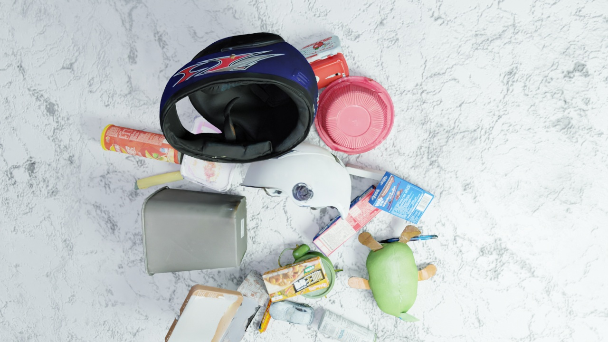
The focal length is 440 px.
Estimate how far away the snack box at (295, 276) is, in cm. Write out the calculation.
Edge pixels: (266, 288), (325, 271)
Physical size across the view ≈ 15.3 cm
Size in the image = sqrt((325 - 266)^2 + (288 - 271)^2) = 61 px
Depth = focal length * physical size / size in the image = 440 * 15.3 / 61 = 110.4 cm
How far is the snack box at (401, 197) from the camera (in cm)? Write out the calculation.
Edge pixels: (376, 187), (424, 211)
Physical size across the view ≈ 12.8 cm
Size in the image = sqrt((424 - 376)^2 + (211 - 187)^2) = 54 px
Depth = focal length * physical size / size in the image = 440 * 12.8 / 54 = 104.3 cm
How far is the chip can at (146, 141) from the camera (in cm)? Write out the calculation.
Edge pixels: (100, 139), (183, 155)
Physical size across the view ≈ 21.7 cm
Size in the image = sqrt((183 - 100)^2 + (155 - 139)^2) = 85 px
Depth = focal length * physical size / size in the image = 440 * 21.7 / 85 = 112.3 cm
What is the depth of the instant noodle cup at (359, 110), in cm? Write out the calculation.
Edge pixels: (315, 115), (394, 115)
Physical size across the view ≈ 18.5 cm
Size in the image = 394 - 315 = 79 px
Depth = focal length * physical size / size in the image = 440 * 18.5 / 79 = 103.0 cm
